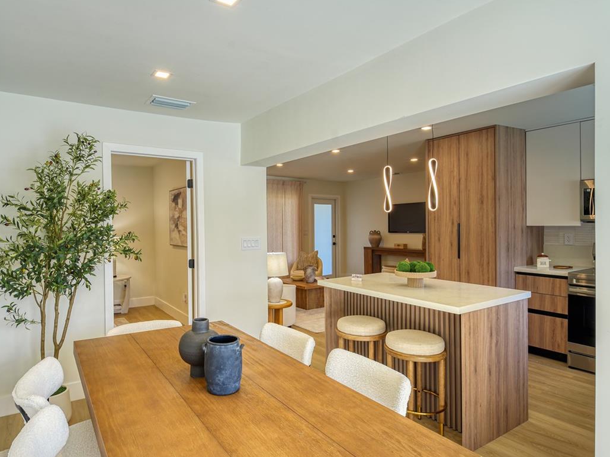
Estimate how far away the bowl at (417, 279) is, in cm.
292.6
